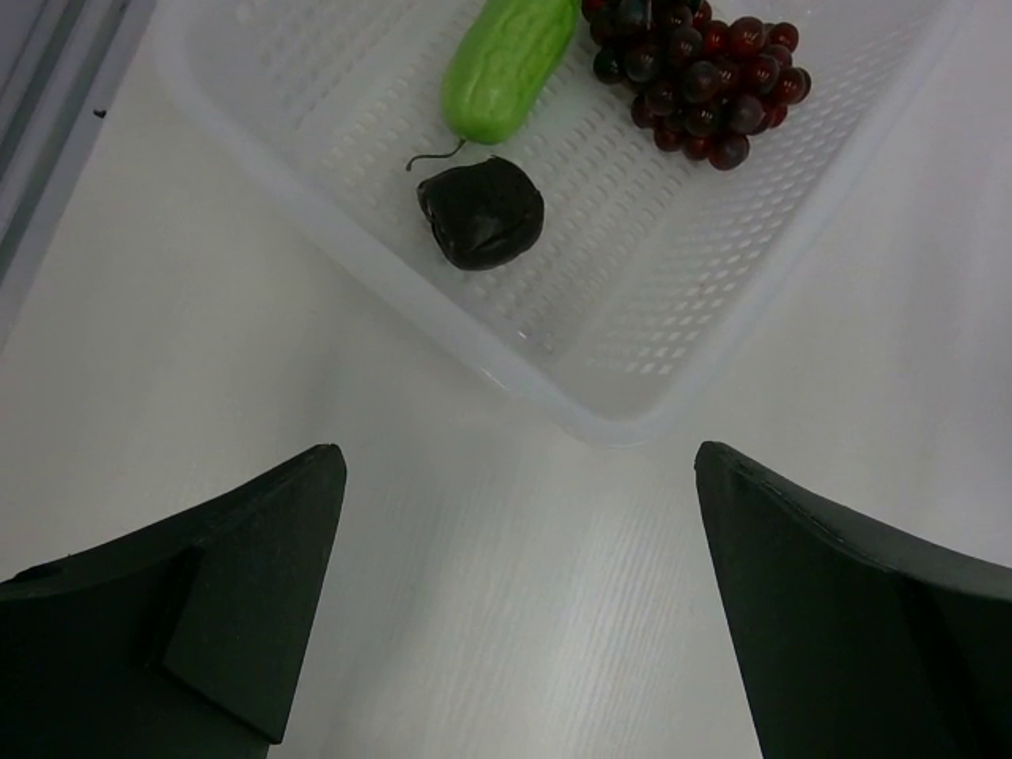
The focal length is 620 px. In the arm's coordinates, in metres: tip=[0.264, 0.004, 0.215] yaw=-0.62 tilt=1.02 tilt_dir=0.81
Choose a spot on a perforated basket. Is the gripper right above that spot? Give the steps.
Perforated basket: at (661, 253)
Spot straight below the gripper: (442, 463)
Offset right in the picture ≈ 0.127 m
Offset up in the picture ≈ 0.122 m
Picture right, in the arm's axes = (cos(yaw), sin(yaw)) = (cos(-0.62), sin(-0.62)) = (0.814, -0.581)
Picture up, in the arm's axes = (-sin(yaw), cos(yaw)) = (0.581, 0.814)
Move = offset right × picture right + offset up × picture up = 0.127 × (0.814, -0.581) + 0.122 × (0.581, 0.814) = (0.174, 0.026) m
Goal = tip + move = (0.264, 0.004) + (0.174, 0.026) = (0.438, 0.030) m
Length of the move = √(0.174² + 0.026²) = 0.176 m
Lined up (within 0.02 m)? 0.176 ≥ 0.02, so no
